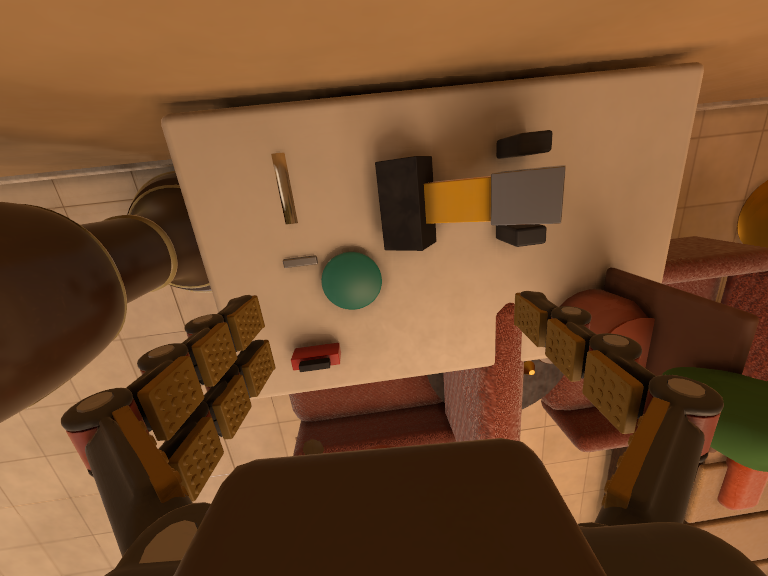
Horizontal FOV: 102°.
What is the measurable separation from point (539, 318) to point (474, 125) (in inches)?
22.22

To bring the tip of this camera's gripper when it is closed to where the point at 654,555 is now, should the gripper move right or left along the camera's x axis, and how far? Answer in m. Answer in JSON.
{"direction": "right", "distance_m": 0.030}

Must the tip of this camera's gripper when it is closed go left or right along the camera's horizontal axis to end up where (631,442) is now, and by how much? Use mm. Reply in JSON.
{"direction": "right", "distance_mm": 54}

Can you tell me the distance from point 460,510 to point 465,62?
2.148 feet

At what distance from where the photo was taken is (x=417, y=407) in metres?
1.403

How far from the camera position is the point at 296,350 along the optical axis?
27.49 inches

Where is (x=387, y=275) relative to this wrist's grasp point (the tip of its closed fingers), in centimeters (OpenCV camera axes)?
(0.5, -4.4, 50.5)

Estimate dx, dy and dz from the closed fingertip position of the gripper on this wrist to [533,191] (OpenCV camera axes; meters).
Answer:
(0.218, -0.160, 0.294)

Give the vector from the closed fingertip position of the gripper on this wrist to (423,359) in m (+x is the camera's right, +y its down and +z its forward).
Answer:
(0.092, 0.154, 0.580)

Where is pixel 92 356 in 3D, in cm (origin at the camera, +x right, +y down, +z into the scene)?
(-62.2, 14.6, 66.7)

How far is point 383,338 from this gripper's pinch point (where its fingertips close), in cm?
56.2

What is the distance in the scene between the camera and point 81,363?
25.01 inches

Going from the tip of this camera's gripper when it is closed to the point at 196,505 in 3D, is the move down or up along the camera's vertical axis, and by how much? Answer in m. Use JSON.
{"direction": "down", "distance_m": 0.020}

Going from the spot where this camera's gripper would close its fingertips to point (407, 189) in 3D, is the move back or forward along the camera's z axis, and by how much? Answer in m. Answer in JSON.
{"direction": "forward", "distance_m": 0.371}

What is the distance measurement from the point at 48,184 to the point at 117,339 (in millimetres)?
780

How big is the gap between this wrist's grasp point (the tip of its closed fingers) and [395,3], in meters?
0.350

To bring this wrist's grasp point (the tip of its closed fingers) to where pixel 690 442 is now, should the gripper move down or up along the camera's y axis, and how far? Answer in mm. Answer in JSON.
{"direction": "down", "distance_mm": 20}

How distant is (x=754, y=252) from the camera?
1.119 meters

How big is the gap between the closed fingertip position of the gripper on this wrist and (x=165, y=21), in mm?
387

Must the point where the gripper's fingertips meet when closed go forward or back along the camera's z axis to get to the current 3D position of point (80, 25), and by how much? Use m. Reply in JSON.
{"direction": "forward", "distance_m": 0.135}
